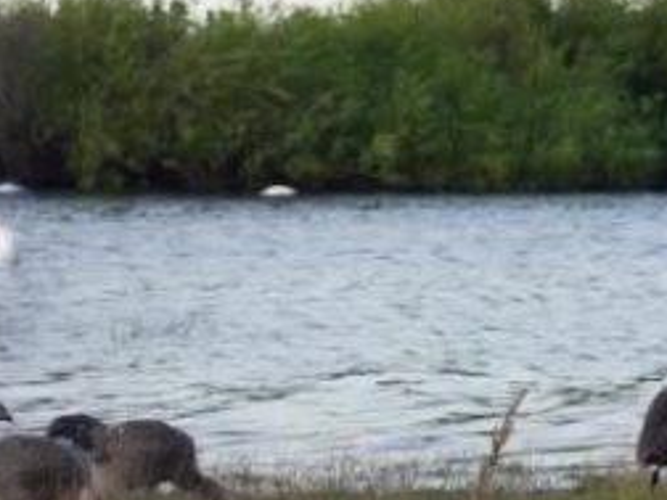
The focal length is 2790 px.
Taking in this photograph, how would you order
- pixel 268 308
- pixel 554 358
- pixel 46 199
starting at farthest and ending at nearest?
1. pixel 46 199
2. pixel 268 308
3. pixel 554 358

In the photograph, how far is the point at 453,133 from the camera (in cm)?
7022

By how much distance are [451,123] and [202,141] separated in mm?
6976

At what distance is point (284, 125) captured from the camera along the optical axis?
224 ft

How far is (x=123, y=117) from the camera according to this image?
216 ft

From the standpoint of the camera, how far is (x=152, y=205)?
192 feet

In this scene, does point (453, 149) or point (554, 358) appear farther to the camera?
point (453, 149)

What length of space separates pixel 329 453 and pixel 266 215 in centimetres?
3615

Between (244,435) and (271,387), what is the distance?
11.9ft

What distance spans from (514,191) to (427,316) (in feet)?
120

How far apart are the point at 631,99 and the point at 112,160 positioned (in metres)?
16.5

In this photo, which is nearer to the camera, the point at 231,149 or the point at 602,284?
the point at 602,284

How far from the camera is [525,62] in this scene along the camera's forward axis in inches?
2975

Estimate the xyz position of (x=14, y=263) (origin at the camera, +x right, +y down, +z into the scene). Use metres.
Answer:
(-4.52, 0.19, 39.59)

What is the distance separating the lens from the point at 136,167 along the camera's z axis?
2602 inches

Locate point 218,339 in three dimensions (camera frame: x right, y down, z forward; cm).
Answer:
(-119, 93, 2888)

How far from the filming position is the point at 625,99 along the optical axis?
245ft

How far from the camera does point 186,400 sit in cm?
2299

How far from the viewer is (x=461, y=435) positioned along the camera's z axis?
68.4 feet

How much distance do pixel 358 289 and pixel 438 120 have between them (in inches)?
1322

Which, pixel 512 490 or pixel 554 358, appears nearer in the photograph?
pixel 512 490

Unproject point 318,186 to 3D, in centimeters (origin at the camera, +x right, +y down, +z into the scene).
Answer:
(-36, -155, 6839)

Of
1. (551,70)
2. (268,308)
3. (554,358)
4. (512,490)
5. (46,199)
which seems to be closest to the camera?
(512,490)
